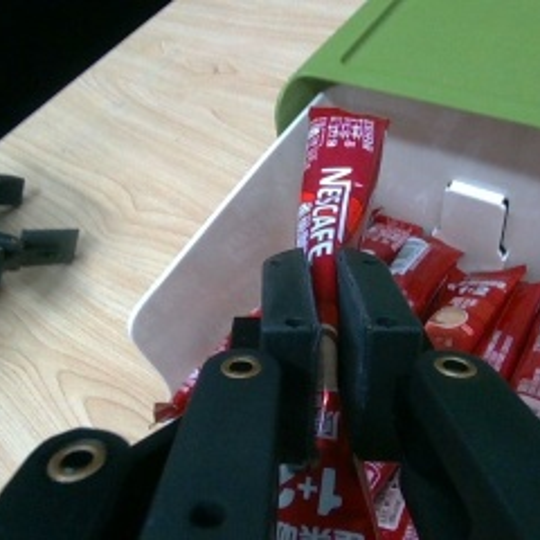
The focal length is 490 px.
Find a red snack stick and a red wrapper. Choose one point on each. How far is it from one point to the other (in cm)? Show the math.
Red snack stick: pixel (473, 298), depth ≈ 19.8 cm
Red wrapper: pixel (347, 136), depth ≈ 13.9 cm
Offset in the image plane ≈ 7.8 cm
Depth offset = 19.8 - 13.9 = 5.9 cm
Distance = √(offset in the image plane² + depth offset²) = √(7.8² + 5.9²) = 9.8 cm
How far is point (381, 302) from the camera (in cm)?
8.3
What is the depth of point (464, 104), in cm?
15.9
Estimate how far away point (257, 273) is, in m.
0.21
